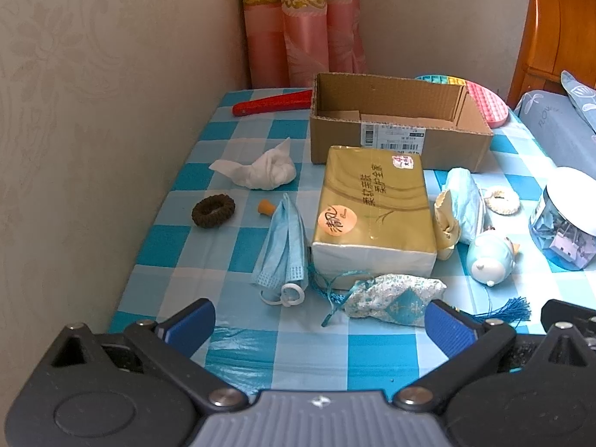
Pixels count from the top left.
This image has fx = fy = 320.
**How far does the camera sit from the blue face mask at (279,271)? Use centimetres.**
I'd estimate 23.9 centimetres.

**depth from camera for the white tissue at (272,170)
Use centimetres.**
Estimated at 35.0 centimetres.

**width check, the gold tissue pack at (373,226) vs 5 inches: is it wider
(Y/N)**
N.

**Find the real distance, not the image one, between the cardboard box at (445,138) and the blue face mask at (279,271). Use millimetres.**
About 248 millimetres.

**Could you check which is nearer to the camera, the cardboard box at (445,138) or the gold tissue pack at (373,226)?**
Closer: the gold tissue pack

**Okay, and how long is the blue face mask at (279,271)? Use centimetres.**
That's around 8.7 centimetres.

